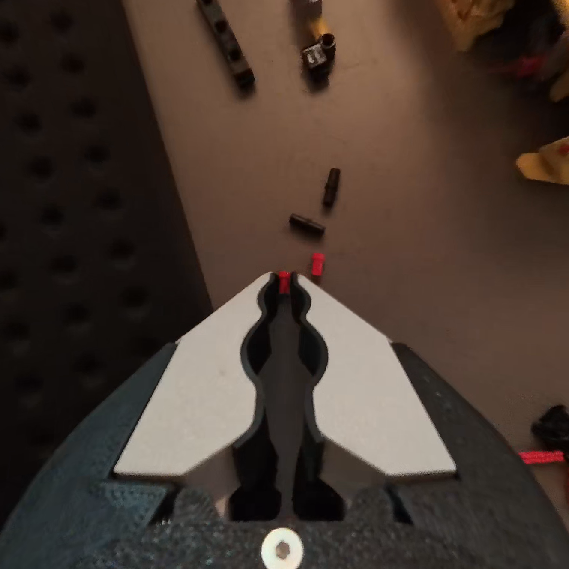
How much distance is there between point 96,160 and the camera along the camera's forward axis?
0.153 meters

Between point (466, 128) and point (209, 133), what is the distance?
11.7 cm

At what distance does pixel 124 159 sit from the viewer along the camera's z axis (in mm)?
154

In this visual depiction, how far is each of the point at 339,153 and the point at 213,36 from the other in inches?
3.38

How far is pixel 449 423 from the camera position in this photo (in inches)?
2.76

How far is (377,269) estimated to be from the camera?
15.3cm

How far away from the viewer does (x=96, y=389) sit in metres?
0.133

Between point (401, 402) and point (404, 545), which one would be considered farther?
point (401, 402)

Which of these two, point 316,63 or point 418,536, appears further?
point 316,63

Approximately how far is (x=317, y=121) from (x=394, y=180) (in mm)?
45

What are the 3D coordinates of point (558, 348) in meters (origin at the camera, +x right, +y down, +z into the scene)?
(0.114, 0.027, 0.140)

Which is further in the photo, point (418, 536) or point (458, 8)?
point (458, 8)

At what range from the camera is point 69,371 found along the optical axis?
134 millimetres

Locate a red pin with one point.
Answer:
[283, 283]

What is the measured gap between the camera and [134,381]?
3.24 inches

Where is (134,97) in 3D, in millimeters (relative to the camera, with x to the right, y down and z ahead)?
(-67, -83, 165)

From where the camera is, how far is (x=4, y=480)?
0.414 feet

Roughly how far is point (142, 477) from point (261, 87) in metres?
0.171
